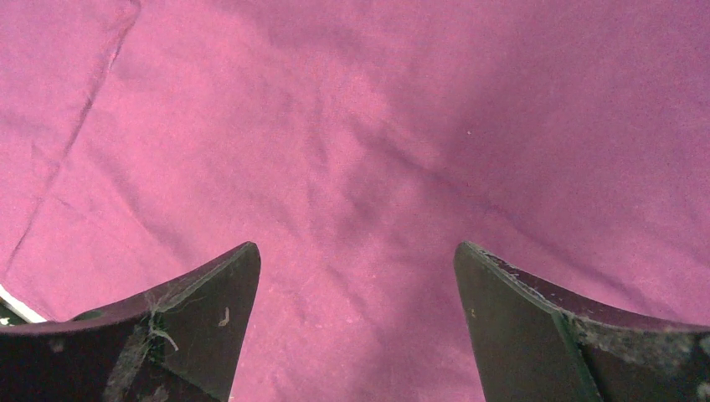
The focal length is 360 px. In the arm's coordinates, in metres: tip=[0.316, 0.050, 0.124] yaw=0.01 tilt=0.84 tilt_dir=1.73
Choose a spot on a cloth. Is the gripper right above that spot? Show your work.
Cloth: pixel (356, 133)
Going straight down, the gripper lands at: (384, 220)
Offset right in the picture ≈ -0.020 m
Offset up in the picture ≈ 0.064 m
Picture right, in the arm's axes = (cos(yaw), sin(yaw)) = (cos(0.01), sin(0.01)) = (1.000, 0.010)
Picture up, in the arm's axes = (-sin(yaw), cos(yaw)) = (-0.010, 1.000)
Move = offset right × picture right + offset up × picture up = -0.020 × (1.000, 0.010) + 0.064 × (-0.010, 1.000) = (-0.021, 0.064) m
New position = tip + move = (0.316, 0.050) + (-0.021, 0.064) = (0.295, 0.114) m
Length of the move = √((-0.021)² + 0.064²) = 0.067 m
Lined up (within 0.02 m)? 0.067 ≥ 0.02, so no
